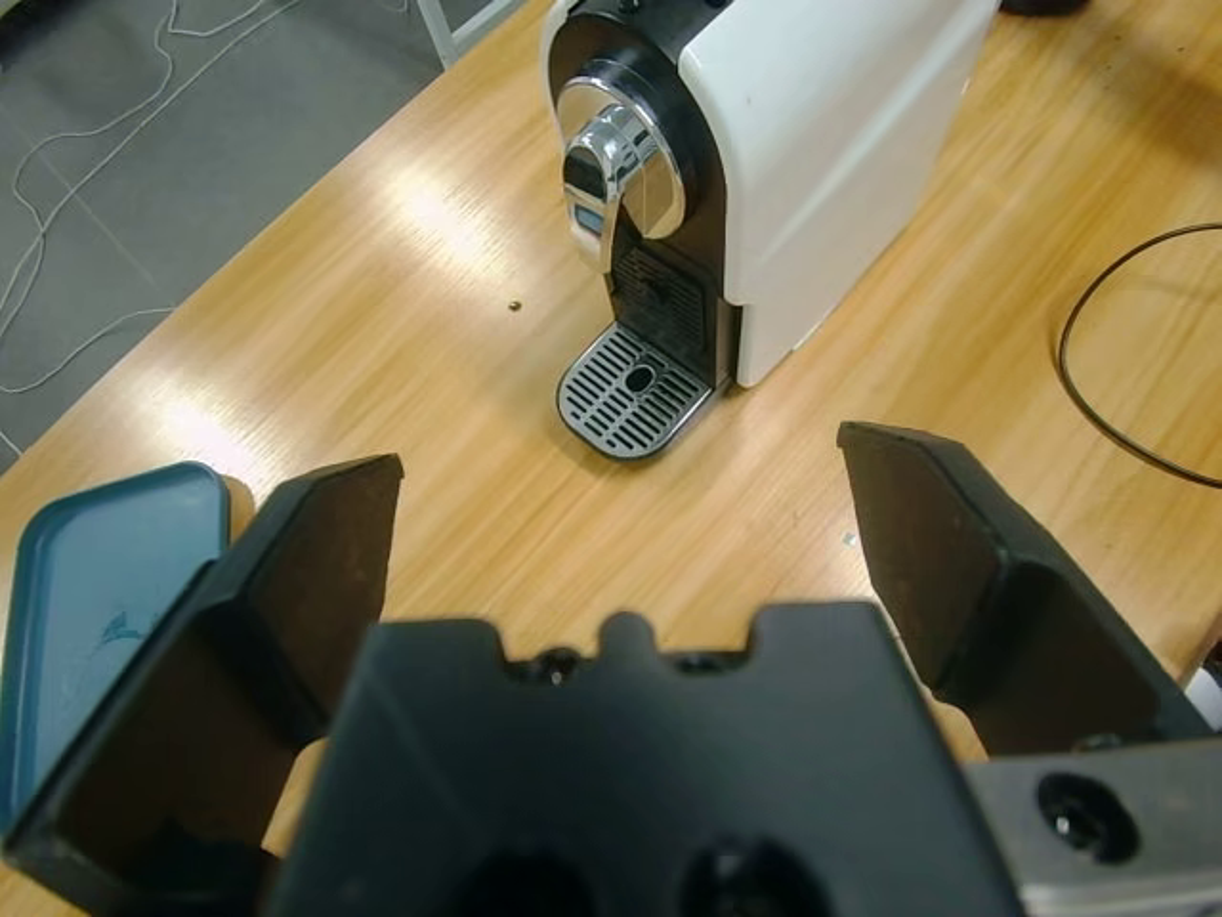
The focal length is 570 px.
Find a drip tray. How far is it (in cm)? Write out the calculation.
Location: (625, 396)
Edge pixels: (590, 444), (661, 354)
Size in the image = sqrt((661 - 590)**2 + (444 - 354)**2) = 115 px
Physical size ~ 7.4 cm
Distance = focal length * physical size / size in the image = 570 * 7.4 / 115 = 36.7 cm
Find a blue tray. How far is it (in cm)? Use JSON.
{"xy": [107, 554], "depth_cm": 39.6}
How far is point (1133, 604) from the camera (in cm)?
29.7
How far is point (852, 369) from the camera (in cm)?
36.3
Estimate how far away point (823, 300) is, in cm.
35.0
